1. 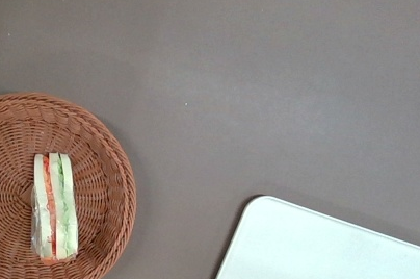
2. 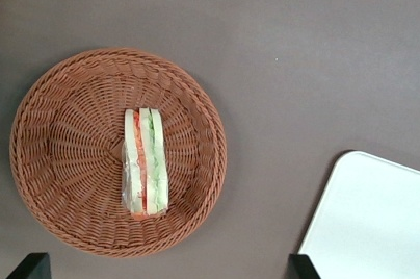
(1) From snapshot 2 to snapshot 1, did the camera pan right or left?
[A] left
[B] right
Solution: B
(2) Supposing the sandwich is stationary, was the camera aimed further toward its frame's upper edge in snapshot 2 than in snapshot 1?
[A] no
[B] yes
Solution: A
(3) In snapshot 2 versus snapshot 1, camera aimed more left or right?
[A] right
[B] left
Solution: B
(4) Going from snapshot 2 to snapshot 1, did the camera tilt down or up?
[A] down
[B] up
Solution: B
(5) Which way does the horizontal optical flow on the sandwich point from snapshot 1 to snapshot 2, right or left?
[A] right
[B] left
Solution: A
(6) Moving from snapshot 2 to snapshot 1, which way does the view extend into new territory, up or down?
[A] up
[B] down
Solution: A
